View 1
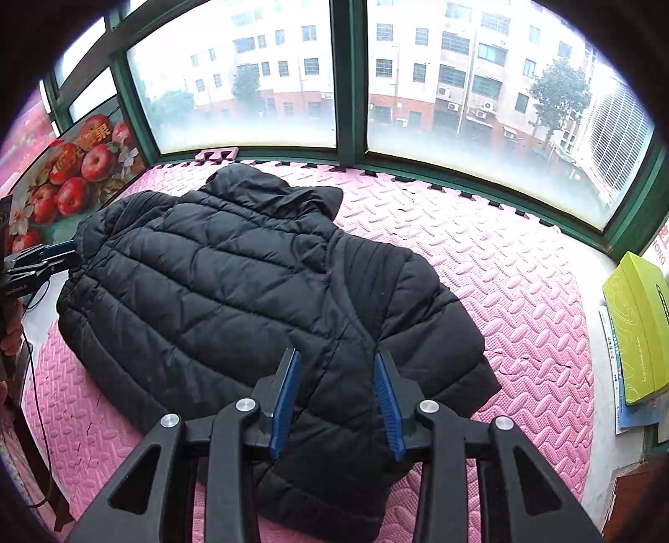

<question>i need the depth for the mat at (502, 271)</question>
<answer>0.236 metres</answer>
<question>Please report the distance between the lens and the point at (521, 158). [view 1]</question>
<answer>0.280 metres</answer>
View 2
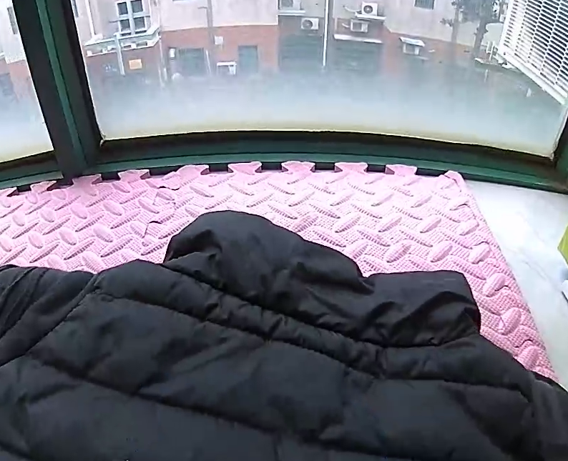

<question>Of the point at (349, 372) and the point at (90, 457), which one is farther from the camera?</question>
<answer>the point at (349, 372)</answer>
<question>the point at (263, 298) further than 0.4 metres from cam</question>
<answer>no</answer>
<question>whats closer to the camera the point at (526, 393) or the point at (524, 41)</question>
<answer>the point at (526, 393)</answer>
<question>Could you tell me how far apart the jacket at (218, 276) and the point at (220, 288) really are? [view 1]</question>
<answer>0.011 metres</answer>
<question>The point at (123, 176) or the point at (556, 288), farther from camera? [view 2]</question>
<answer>the point at (123, 176)</answer>
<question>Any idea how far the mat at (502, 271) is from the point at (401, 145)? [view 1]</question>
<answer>0.234 metres</answer>
